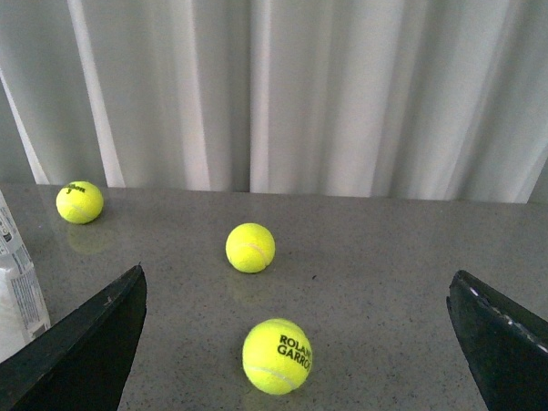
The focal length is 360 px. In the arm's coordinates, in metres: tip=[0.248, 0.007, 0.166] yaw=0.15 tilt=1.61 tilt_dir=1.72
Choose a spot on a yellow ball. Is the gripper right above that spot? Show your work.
Yellow ball: at (278, 355)
Where the gripper would land: below the image
Gap right in the image ≈ 0.002 m
Gap up in the image ≈ 0.141 m
Image right, in the arm's axes = (cos(yaw), sin(yaw)) = (cos(0.15), sin(0.15)) = (0.989, 0.149)
Image up, in the arm's axes = (-sin(yaw), cos(yaw)) = (-0.149, 0.989)
Move = gap right × image right + gap up × image up = 0.002 × (0.989, 0.149) + 0.141 × (-0.149, 0.989) = (-0.019, 0.140) m
New position = tip + move = (0.248, 0.007) + (-0.019, 0.140) = (0.229, 0.147) m
Length of the move = √((-0.019)² + 0.140²) = 0.141 m
Lined up (within 0.02 m)? 0.141 ≥ 0.02, so no
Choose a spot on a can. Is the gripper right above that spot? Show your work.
Can: at (9, 315)
Where the gripper would land: below the image
Gap right in the image ≈ -0.236 m
Gap up in the image ≈ 0.153 m
Image right, in the arm's axes = (cos(yaw), sin(yaw)) = (cos(0.15), sin(0.15)) = (0.989, 0.149)
Image up, in the arm's axes = (-sin(yaw), cos(yaw)) = (-0.149, 0.989)
Move = gap right × image right + gap up × image up = -0.236 × (0.989, 0.149) + 0.153 × (-0.149, 0.989) = (-0.256, 0.116) m
New position = tip + move = (0.248, 0.007) + (-0.256, 0.116) = (-0.008, 0.123) m
Length of the move = √((-0.256)² + 0.116²) = 0.281 m
Lined up (within 0.02 m)? 0.281 ≥ 0.02, so no
